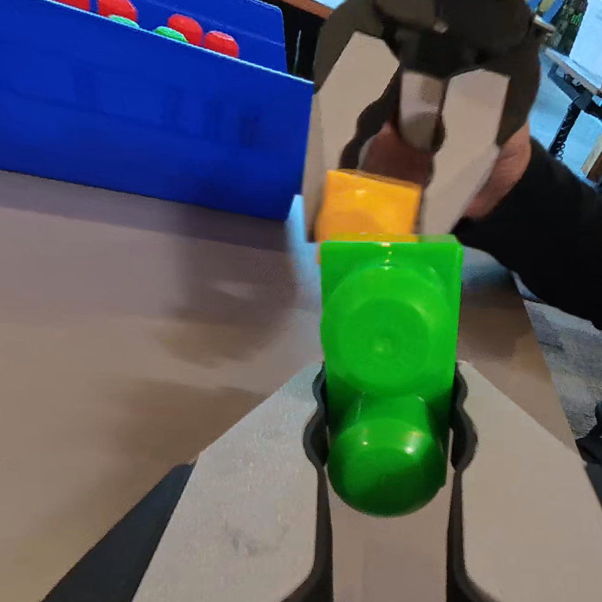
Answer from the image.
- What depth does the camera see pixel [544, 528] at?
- The depth is 2.7 inches.
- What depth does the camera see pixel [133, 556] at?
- The depth is 2.9 inches.
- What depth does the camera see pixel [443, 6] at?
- The depth is 9.7 inches.
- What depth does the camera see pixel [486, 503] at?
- The depth is 2.9 inches.
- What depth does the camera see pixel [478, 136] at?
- The depth is 8.3 inches.
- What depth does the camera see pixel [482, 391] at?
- The depth is 4.2 inches.
